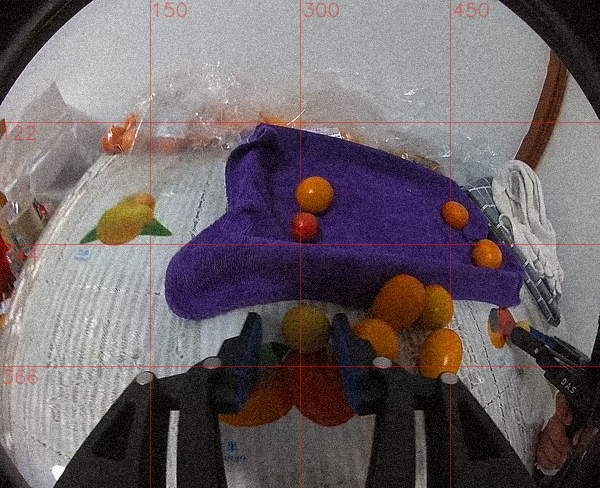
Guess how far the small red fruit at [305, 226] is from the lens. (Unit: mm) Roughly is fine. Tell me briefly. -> It's roughly 161 mm from the lens.
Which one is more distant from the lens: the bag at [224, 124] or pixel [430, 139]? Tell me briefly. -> Pixel [430, 139] is farther.
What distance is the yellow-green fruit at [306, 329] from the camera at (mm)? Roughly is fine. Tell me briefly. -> About 112 mm.
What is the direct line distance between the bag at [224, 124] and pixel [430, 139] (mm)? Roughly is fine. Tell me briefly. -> Around 312 mm.
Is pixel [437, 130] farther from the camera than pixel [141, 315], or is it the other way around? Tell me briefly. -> I'd go with pixel [437, 130].
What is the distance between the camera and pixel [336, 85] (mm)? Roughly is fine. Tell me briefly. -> I'd estimate 270 mm.
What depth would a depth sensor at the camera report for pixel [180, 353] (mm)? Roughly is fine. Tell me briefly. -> 107 mm or so.
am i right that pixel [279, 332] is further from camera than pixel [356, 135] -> no
